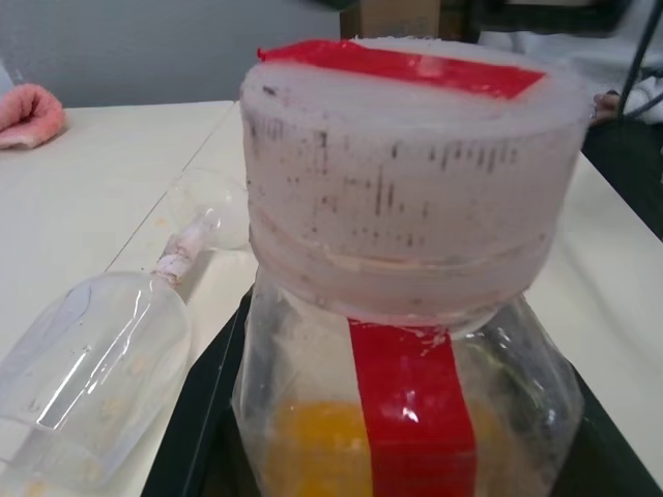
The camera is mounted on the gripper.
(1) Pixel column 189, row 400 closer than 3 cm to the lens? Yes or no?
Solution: no
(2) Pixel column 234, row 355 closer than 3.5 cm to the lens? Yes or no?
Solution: no
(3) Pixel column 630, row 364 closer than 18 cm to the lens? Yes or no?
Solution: no
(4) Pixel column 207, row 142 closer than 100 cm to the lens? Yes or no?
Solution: yes
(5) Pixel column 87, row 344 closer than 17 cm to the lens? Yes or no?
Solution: no
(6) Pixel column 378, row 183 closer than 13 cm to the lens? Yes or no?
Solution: yes
